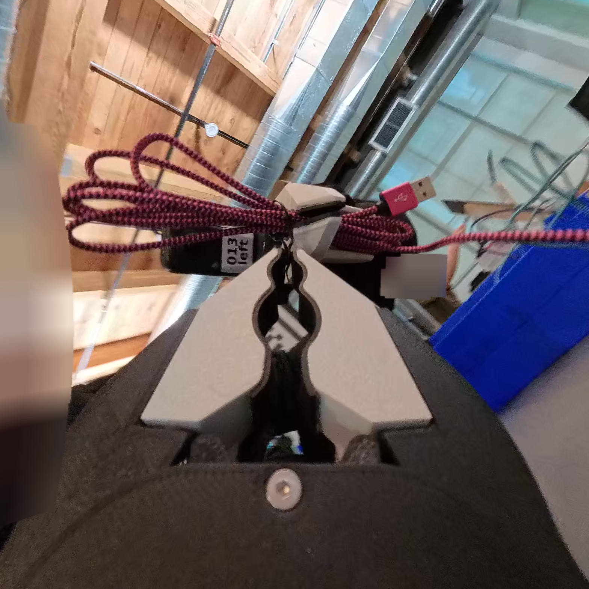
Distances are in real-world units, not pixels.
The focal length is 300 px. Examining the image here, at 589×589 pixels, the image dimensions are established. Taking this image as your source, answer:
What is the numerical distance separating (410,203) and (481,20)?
18.017 feet

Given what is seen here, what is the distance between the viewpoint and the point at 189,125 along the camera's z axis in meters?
2.776

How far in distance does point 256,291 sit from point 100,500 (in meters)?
0.064

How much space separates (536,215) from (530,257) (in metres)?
0.421

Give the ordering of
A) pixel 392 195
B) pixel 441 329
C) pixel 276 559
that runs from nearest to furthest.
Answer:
pixel 276 559 < pixel 392 195 < pixel 441 329

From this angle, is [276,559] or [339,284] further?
[339,284]

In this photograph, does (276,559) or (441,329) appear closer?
(276,559)

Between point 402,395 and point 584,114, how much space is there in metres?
2.033

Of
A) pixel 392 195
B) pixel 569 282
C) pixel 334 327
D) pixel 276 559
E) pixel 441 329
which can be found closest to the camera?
pixel 276 559

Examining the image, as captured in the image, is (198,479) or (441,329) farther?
(441,329)

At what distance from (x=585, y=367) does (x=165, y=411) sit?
388 mm

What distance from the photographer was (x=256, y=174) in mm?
2943

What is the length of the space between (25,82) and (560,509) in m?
2.351

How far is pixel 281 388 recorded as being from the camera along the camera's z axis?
47.5cm

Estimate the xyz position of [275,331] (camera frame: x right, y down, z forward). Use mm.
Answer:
(-57, 103, 882)

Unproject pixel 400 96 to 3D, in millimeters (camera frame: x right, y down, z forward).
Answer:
(1579, -2994, 4452)

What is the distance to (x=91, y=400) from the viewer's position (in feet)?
0.220

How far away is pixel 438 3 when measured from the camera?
2987 millimetres

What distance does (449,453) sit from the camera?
0.061m

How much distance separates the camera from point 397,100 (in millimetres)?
4069

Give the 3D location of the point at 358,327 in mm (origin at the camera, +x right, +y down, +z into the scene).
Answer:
(18, 9, 89)

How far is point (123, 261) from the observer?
315.3 cm

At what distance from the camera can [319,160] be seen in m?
3.384
